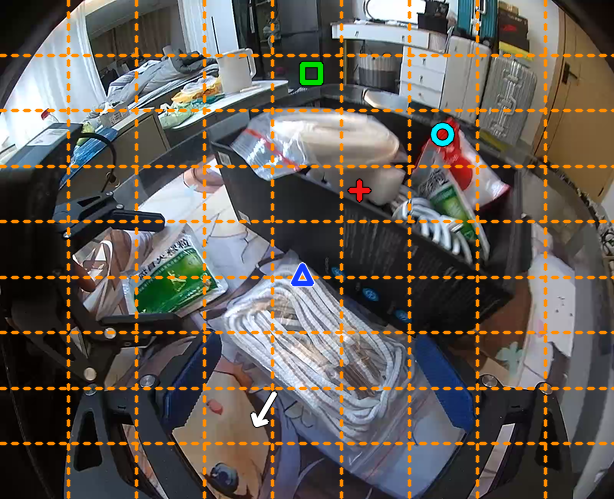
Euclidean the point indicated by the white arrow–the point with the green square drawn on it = 2.507 meters
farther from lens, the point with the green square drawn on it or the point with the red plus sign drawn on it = the point with the green square drawn on it
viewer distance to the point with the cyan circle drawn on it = 0.120 meters
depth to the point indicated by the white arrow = 0.103 meters
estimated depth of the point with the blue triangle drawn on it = 0.130 meters
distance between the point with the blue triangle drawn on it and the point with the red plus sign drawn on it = 0.066 meters
